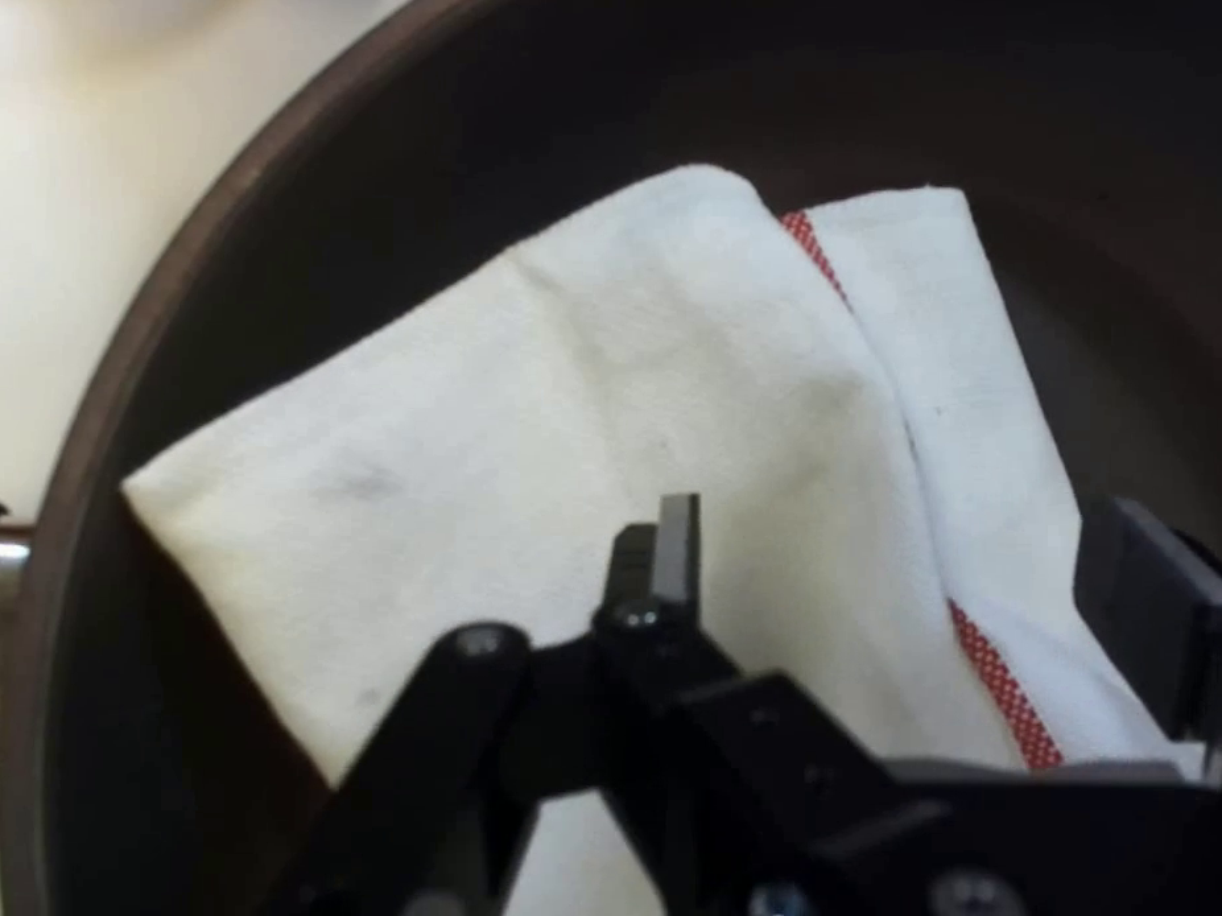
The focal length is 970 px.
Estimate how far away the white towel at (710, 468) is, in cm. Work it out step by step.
Physical span: about 17.9 cm
Edge pixels: (128, 480), (1058, 462)
Span in the image = sqrt((1058 - 128)^2 + (480 - 462)^2) = 930 px
Distance from the camera = focal length * physical span / span in the image = 970 * 17.9 / 930 = 18.7 cm
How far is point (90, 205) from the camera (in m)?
0.205
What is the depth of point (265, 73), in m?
0.212
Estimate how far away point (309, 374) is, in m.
0.173
